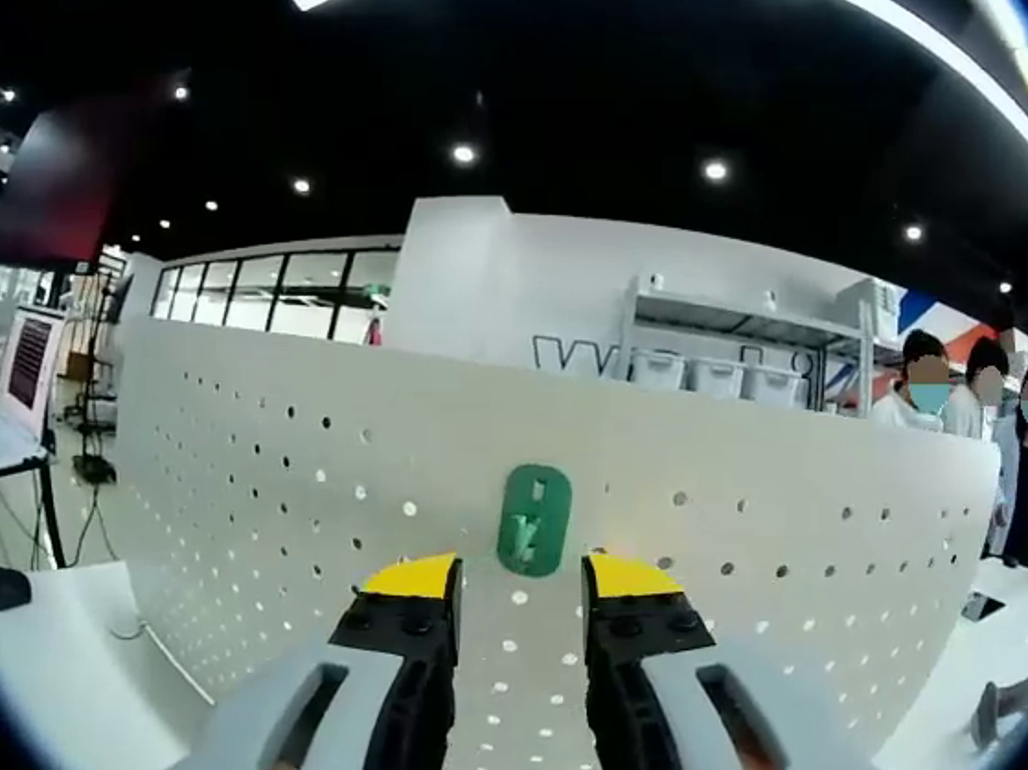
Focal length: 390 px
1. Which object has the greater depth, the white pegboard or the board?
The white pegboard
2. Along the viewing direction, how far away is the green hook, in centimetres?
13.9 cm
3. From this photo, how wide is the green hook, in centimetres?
2.6 cm
